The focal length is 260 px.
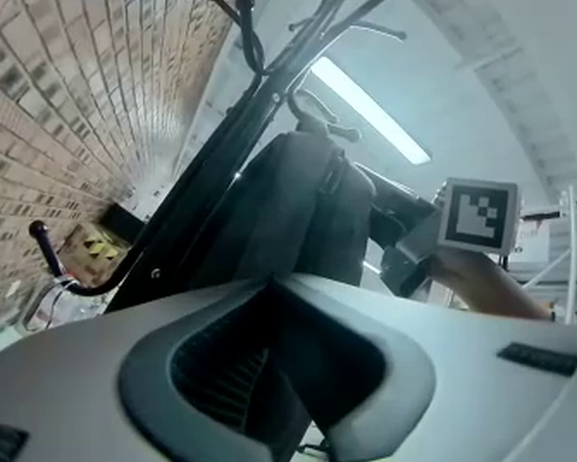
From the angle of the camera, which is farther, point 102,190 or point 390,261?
point 102,190

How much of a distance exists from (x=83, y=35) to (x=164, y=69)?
0.67 m

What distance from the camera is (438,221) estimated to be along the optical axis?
24.0 centimetres

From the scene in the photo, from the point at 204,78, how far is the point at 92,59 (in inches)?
58.53

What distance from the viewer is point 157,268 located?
23.2cm

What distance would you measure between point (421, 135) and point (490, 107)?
25.52 inches

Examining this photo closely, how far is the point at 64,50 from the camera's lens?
35.5 centimetres

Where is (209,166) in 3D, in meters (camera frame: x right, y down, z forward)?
(-0.085, -0.067, 0.264)

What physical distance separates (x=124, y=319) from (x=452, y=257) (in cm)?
27.0

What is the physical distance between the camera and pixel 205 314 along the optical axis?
3.42 inches

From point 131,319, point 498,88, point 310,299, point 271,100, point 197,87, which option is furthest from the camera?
point 197,87

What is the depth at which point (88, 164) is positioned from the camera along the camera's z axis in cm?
95.0

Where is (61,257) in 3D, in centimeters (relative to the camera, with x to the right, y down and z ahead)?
(-143.4, 26.4, 136.5)

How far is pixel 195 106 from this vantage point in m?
2.23

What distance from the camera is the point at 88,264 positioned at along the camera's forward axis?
1.45m

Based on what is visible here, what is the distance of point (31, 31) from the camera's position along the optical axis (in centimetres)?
24.1

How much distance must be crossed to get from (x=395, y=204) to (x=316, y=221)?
140 millimetres

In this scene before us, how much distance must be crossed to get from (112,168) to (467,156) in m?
2.74

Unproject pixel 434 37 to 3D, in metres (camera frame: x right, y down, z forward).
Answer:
(0.922, -1.082, 1.166)

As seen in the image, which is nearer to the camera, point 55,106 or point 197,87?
point 55,106

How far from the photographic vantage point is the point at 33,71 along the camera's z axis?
31.9 centimetres

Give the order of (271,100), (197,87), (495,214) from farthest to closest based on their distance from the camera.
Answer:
(197,87) → (271,100) → (495,214)

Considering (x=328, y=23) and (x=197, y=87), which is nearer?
(x=328, y=23)
